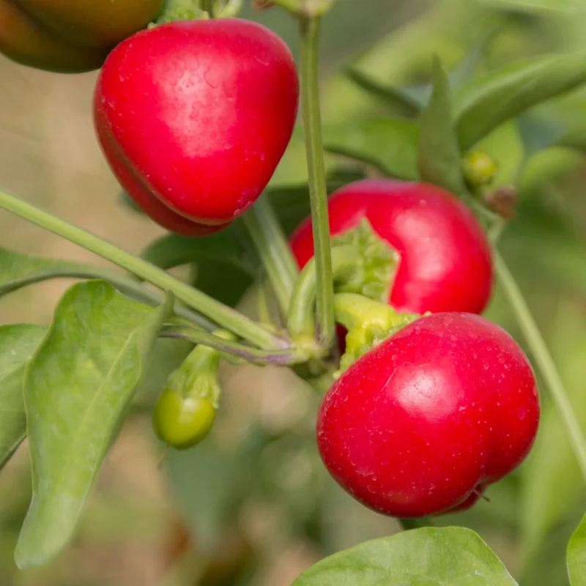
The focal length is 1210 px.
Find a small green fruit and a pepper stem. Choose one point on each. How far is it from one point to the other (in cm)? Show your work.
Small green fruit: at (182, 419), depth ≈ 20.5 cm
Pepper stem: at (317, 180), depth ≈ 17.4 cm
Difference across the image ≈ 4.3 cm
Depth difference = 20.5 - 17.4 = 3.1 cm
Total distance = √(difference across the image² + depth difference²) = √(4.3² + 3.1²) = 5.3 cm
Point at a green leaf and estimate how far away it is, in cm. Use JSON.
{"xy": [78, 403], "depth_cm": 17.0}
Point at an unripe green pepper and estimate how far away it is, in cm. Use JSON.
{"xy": [189, 398], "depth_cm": 20.5}
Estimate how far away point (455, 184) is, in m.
0.245
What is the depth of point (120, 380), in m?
0.171
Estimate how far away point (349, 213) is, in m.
0.229
